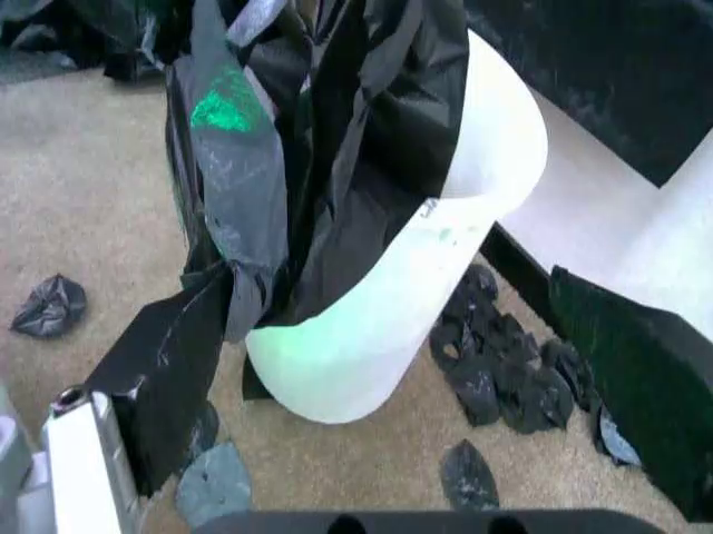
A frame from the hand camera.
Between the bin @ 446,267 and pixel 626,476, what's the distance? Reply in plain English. About 15.7 inches, straight-line.
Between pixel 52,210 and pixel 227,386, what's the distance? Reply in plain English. About 11.8 inches, straight-line.
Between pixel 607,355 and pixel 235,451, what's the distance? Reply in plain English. About 13.5 inches, straight-line.
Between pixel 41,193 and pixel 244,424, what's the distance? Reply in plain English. About 14.5 inches, straight-line.
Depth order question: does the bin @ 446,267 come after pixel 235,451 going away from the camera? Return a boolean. false
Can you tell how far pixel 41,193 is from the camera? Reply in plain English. Approximately 18.5 inches.
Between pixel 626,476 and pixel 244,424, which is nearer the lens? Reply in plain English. Pixel 244,424, by the look of it.
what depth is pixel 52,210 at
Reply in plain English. It's 18.1 inches away.
